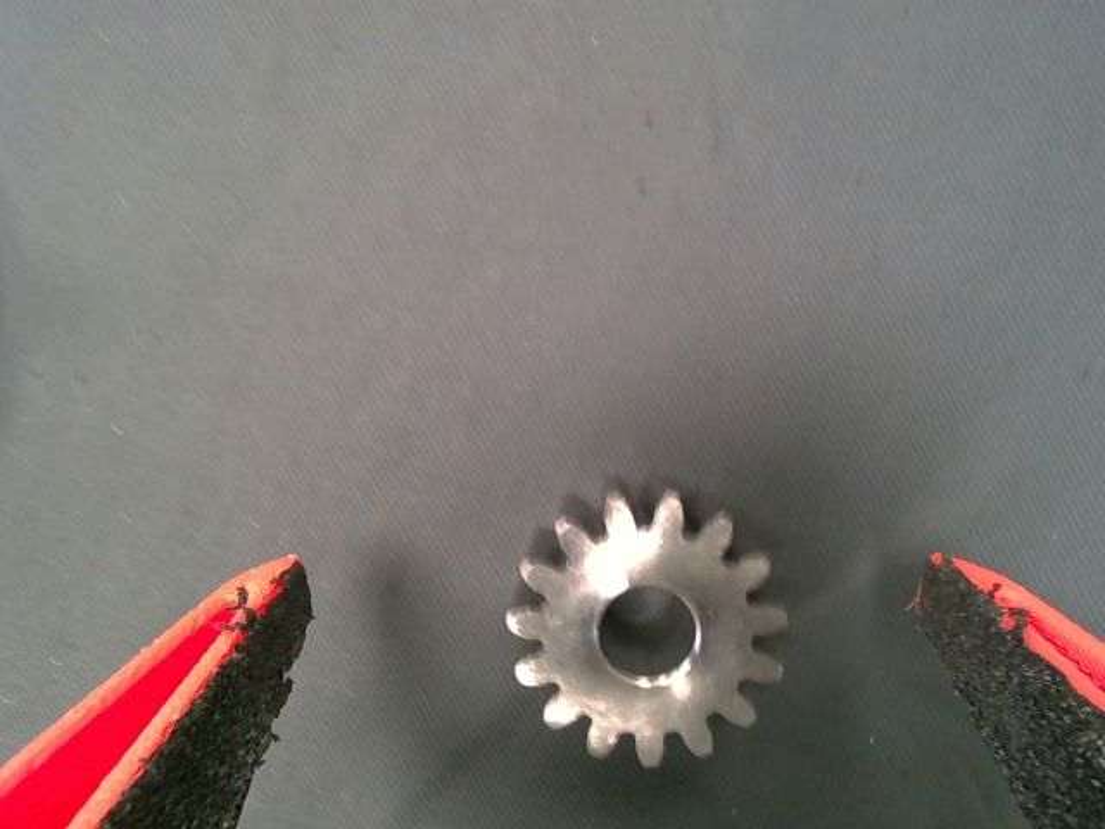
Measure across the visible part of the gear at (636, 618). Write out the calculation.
Actual size ≈ 4.1 cm
Endpoints: (556, 534), (737, 724)
Size in the image = √((737 − 556)² + (724 − 534)²) = 262 px
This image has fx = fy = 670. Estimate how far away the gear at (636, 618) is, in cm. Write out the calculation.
Depth = focal length × actual size / size in the image = 670 × 4.1 / 262 = 10.5 cm
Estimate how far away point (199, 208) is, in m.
0.12
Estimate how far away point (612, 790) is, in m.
0.13
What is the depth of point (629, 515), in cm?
10.3
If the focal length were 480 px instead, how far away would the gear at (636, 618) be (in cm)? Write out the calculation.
Depth = focal length × actual size / size in the image = 480 × 4.1 / 262 = 7.5 cm
